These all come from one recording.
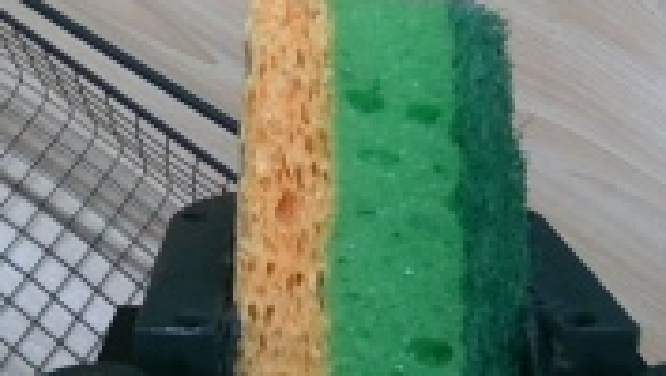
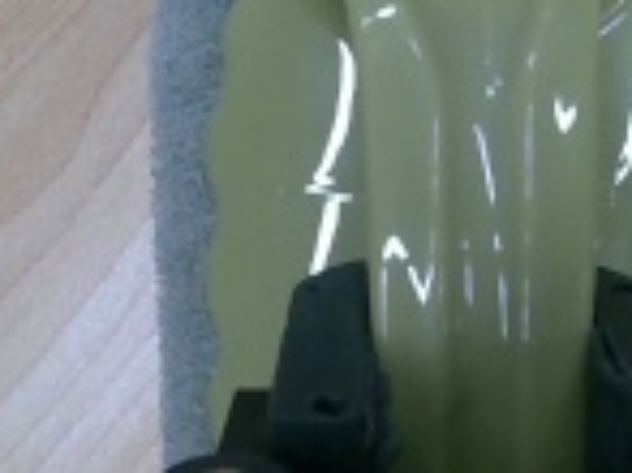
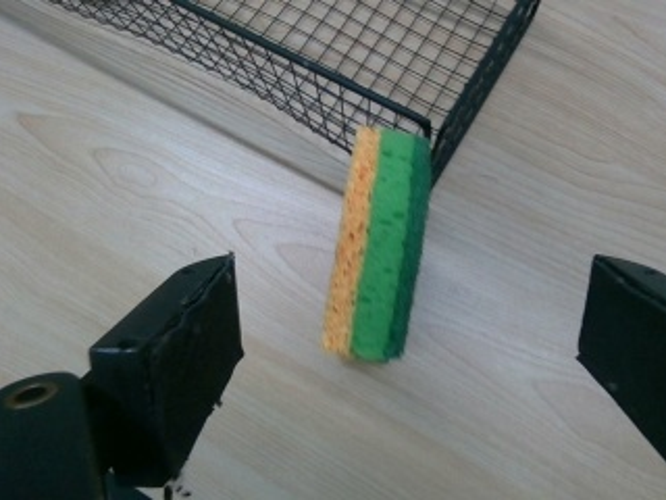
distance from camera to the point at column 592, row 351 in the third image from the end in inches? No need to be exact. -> The point at column 592, row 351 in the third image from the end sits about 3 inches away.
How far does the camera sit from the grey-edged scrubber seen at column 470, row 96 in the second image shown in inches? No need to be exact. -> It's roughly 3 inches from the lens.
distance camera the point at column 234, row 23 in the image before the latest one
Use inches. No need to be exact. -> Looks like 4 inches.
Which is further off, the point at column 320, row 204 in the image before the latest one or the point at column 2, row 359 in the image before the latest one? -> Probably the point at column 2, row 359 in the image before the latest one.
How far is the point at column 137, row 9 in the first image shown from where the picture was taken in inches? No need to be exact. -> Looks like 15 inches.
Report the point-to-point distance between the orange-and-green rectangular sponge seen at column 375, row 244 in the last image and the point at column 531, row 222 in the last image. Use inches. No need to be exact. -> Somewhere around 5 inches.
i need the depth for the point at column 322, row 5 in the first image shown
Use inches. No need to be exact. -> About 3 inches from the camera.
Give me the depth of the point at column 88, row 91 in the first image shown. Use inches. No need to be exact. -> It's about 14 inches away.
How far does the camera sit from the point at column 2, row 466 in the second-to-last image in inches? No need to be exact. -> 7 inches.
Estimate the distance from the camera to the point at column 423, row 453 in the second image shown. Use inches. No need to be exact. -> Estimated at 3 inches.
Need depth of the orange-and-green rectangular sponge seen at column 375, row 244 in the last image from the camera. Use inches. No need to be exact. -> It's 5 inches away.
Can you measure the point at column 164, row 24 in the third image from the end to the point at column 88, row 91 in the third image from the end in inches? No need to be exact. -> Roughly 2 inches in a straight line.
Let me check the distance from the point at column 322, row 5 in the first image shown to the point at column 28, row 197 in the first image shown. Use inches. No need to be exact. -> The distance is about 11 inches.
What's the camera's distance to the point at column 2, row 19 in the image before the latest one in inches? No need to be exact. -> Around 7 inches.
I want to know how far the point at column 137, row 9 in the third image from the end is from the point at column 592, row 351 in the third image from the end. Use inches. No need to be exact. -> About 13 inches, straight-line.
